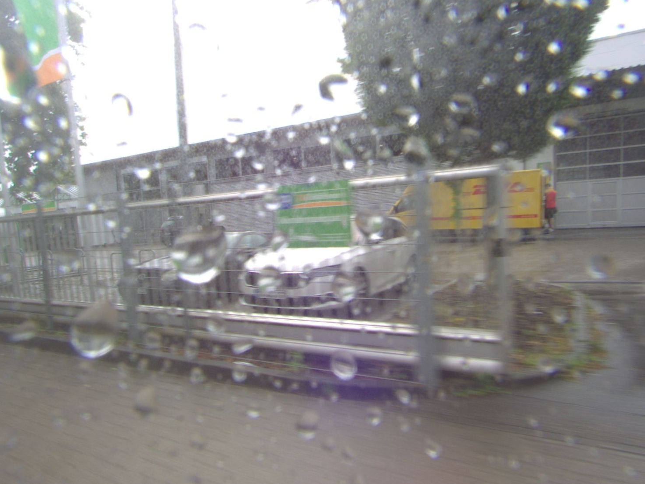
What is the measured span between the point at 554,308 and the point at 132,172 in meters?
35.0

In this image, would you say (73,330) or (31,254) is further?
(31,254)

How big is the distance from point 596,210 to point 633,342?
1862 cm

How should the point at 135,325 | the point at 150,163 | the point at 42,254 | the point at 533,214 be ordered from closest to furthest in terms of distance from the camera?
the point at 135,325, the point at 42,254, the point at 533,214, the point at 150,163

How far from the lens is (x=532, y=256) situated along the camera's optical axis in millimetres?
12503

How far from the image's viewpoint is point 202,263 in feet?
13.5

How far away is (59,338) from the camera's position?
5.04 m

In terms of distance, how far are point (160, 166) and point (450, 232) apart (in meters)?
33.5

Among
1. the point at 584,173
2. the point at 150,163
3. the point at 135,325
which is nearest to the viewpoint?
the point at 135,325

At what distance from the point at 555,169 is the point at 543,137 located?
55.7ft

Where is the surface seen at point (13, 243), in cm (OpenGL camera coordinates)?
(-455, -3, -619)

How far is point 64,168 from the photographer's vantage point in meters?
13.5

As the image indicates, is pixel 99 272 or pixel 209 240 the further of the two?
pixel 99 272

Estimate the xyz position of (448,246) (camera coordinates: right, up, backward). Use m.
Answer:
(0.95, -0.04, -3.31)

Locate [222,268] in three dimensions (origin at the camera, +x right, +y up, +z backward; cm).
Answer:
(-102, -26, -437)

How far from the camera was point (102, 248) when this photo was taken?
5248mm

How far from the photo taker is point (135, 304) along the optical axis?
4702 mm

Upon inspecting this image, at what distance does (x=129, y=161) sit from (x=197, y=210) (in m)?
33.9

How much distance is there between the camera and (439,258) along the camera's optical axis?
3.28 meters

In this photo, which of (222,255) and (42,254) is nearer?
(222,255)

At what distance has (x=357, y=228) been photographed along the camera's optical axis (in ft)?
10.8

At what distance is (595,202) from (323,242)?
21102 mm

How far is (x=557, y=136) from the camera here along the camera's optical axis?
602 cm
